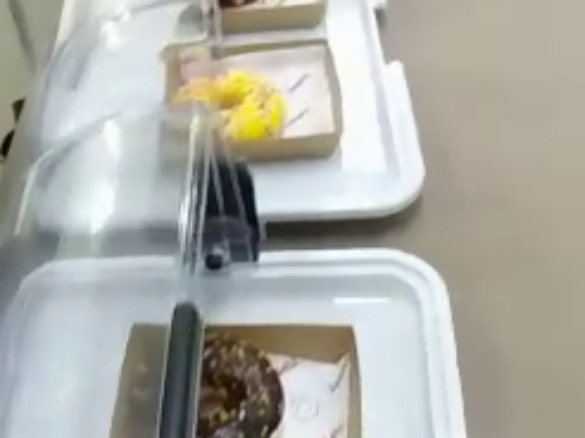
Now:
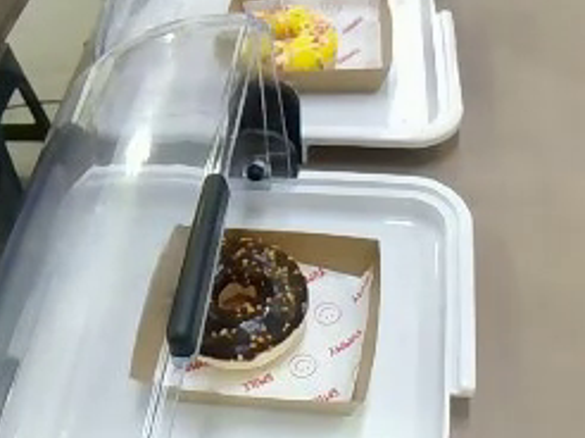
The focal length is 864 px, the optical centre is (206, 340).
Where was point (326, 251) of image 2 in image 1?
[297, 339]
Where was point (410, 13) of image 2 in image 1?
[357, 67]
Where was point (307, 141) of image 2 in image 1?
[264, 219]
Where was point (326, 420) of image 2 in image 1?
out of view
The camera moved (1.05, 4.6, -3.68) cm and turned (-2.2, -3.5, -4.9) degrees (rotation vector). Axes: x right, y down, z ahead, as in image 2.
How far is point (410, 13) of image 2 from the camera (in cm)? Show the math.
Same point in image 1: (357, 67)
Lens distortion: too large to triangulate
Depth by eye ≈ 74.2 cm
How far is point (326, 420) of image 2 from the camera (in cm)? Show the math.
Same point in image 1: out of view, so can't triangulate
Depth by eye ≈ 52.5 cm
